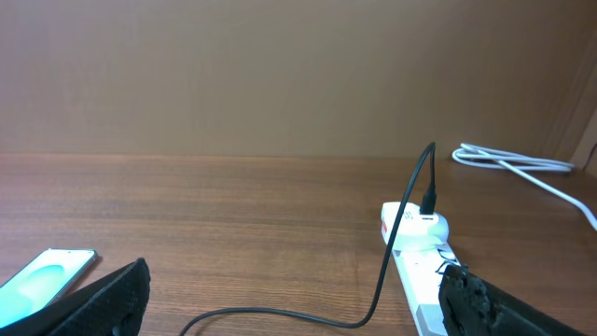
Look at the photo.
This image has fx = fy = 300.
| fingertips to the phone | 0.361m. |
